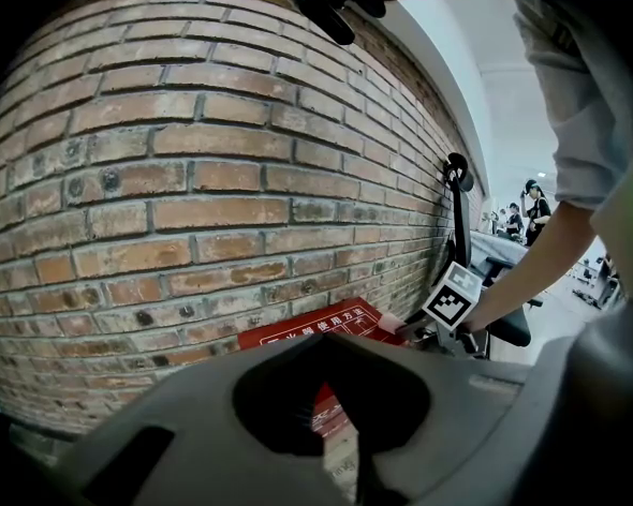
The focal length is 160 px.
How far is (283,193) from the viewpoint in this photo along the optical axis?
29.5 cm

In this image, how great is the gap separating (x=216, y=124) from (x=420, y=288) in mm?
1145

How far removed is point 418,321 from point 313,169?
1.221 ft

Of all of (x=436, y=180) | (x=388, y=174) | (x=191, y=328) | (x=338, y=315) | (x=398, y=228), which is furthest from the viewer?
(x=436, y=180)

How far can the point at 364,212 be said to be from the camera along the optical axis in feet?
1.408

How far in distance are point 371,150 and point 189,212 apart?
0.441 meters

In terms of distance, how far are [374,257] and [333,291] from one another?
0.605 feet

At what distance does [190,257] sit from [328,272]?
31.0 centimetres

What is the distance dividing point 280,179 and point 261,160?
0.049m

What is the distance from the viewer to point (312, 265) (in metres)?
0.382

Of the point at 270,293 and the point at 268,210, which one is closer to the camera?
the point at 268,210

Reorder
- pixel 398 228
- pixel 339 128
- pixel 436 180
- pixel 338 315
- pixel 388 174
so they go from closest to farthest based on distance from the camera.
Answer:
pixel 339 128 → pixel 338 315 → pixel 388 174 → pixel 398 228 → pixel 436 180

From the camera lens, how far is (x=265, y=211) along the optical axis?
28.6 centimetres

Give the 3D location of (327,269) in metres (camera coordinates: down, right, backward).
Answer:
(0.043, 0.029, -0.412)

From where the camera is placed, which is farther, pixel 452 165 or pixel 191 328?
pixel 452 165

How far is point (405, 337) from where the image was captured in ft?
0.972

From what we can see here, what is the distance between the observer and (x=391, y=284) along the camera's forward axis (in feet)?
2.089

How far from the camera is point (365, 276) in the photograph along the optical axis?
512 millimetres

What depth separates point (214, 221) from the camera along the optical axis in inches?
9.52

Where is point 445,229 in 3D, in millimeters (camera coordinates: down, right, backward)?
(-158, 859, -904)

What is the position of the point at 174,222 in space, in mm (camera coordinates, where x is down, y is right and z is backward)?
(-49, -225, -206)

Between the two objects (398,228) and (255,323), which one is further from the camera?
(398,228)

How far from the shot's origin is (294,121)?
0.854 ft
